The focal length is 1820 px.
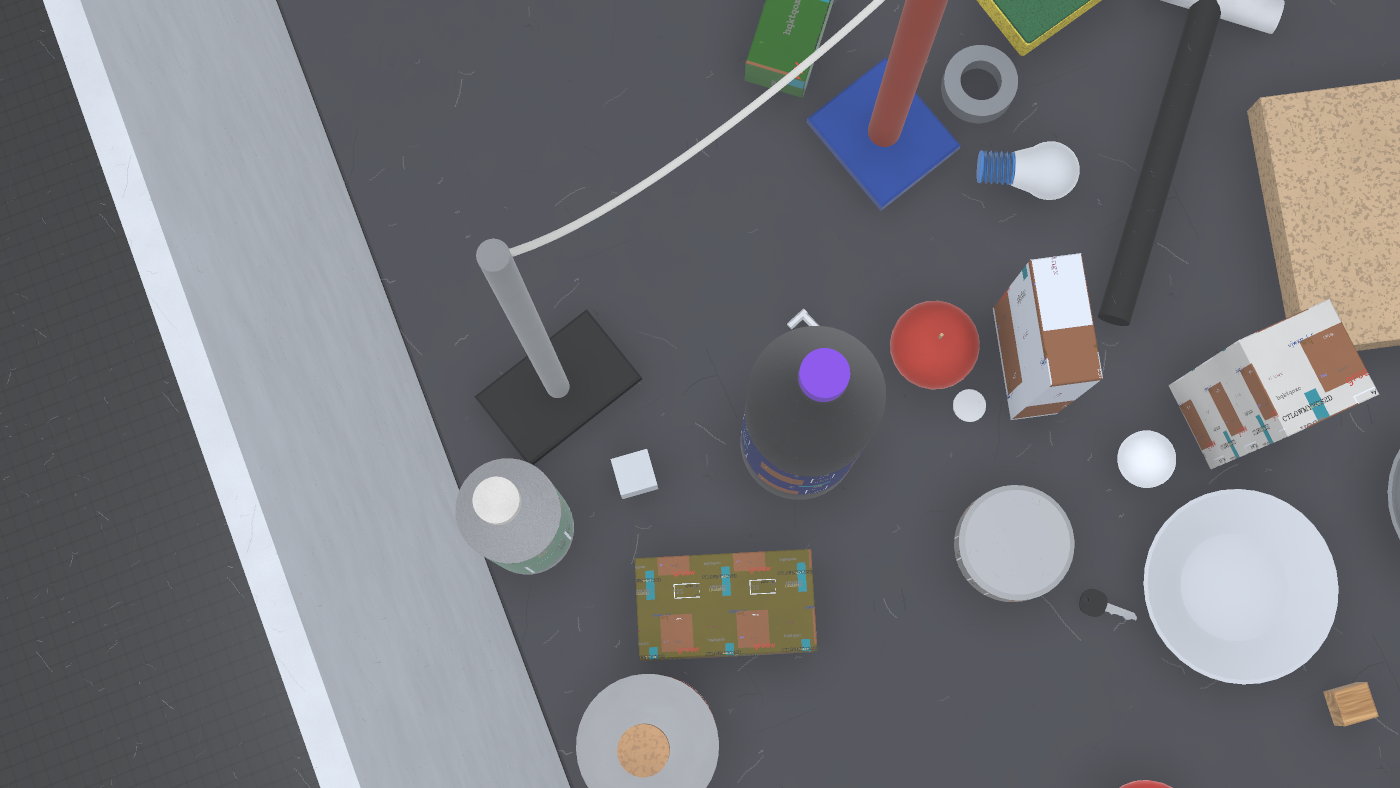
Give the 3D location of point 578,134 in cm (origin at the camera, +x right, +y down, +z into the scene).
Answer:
(-9.5, -20.3, 142.3)

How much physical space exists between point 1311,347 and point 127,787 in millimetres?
1517

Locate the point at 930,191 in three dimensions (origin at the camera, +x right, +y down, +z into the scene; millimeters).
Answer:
(179, -157, 1416)

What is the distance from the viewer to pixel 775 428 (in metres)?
1.137

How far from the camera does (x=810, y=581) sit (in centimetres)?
129.2

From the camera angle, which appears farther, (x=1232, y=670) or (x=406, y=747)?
(x=1232, y=670)

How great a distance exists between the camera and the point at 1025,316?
128.0cm

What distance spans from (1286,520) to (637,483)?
1.587ft

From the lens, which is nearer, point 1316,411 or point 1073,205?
point 1316,411

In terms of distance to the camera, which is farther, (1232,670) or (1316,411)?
(1232,670)

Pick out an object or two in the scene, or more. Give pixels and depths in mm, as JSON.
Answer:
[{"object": "key", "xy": [1101, 605], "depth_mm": 1361}, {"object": "bottle", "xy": [514, 516], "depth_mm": 1170}]

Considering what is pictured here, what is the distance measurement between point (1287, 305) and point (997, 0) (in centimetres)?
32.2

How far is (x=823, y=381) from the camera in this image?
1077mm

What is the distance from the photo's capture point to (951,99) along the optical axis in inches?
55.41

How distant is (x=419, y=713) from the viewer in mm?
1264

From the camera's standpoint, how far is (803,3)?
1395 millimetres

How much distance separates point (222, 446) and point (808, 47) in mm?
595

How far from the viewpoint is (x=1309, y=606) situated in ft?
4.435
